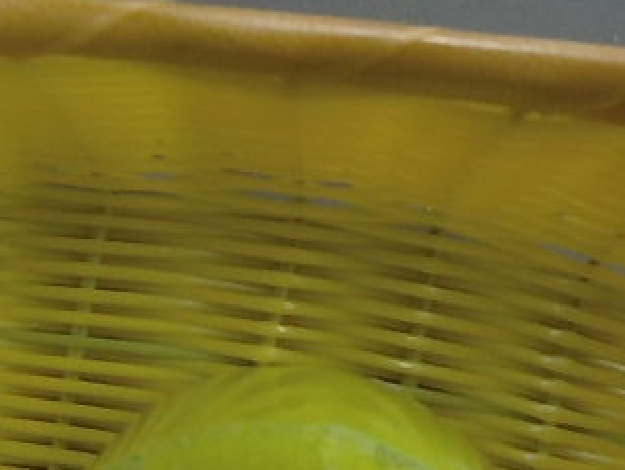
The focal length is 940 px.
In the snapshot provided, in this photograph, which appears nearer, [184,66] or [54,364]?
[184,66]

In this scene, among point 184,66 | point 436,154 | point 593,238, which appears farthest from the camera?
point 593,238

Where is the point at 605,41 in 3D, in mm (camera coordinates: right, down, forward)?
(67, -44, 213)

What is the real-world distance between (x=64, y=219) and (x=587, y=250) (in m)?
0.113

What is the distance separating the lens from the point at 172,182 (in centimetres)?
20.4

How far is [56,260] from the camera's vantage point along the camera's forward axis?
21.0 centimetres

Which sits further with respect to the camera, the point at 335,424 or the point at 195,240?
the point at 195,240

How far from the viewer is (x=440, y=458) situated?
168mm

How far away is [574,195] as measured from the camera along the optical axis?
0.182m

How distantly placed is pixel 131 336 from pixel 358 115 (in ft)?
0.262

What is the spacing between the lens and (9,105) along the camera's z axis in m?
0.174

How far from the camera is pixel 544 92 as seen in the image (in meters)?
0.150

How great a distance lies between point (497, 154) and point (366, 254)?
4.5 centimetres

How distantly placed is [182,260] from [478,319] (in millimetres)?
66

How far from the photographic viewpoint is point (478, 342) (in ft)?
0.681

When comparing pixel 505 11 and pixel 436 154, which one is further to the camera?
pixel 505 11

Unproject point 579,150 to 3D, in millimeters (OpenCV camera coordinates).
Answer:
(47, -15, 165)

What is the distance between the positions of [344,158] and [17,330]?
0.276ft

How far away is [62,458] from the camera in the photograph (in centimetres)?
21.0

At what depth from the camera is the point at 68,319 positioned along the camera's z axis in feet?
0.686

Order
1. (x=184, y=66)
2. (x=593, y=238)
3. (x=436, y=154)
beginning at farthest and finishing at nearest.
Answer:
(x=593, y=238) > (x=436, y=154) > (x=184, y=66)

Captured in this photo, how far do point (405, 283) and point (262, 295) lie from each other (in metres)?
0.031

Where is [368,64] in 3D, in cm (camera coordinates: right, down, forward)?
(0.9, -2.7, 14.9)
